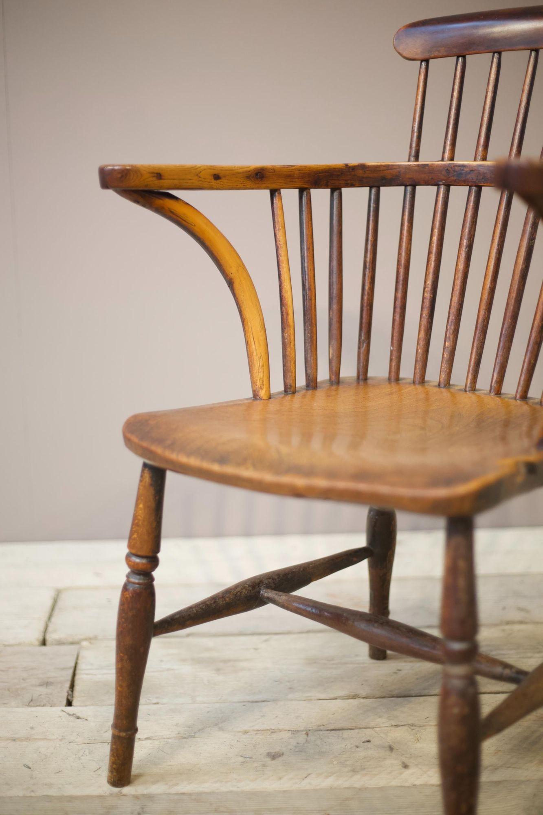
[INFO] true width of the curved arm bow @ (227, 273): 0.1 ft
[INFO] physical length of the back spindle @ (499, 231): 1.5 ft
[INFO] longest side of the chair foot @ (135, 620): 1.2 ft
[INFO] the arm rest @ (295, 174) camera range: 4.8 ft
[INFO] depth at the chair foot @ (135, 620): 4.3 ft
